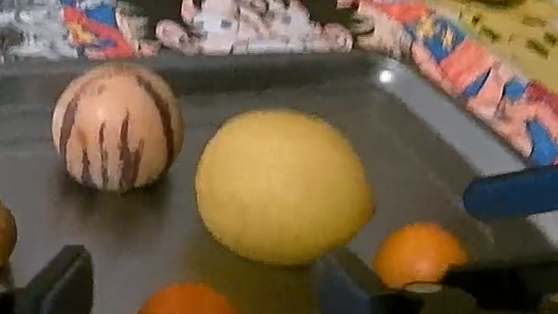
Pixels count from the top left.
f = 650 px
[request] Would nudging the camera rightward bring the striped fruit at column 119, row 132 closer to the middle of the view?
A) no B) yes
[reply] A) no
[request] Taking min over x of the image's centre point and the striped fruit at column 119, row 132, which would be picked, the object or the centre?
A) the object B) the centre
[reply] A) the object
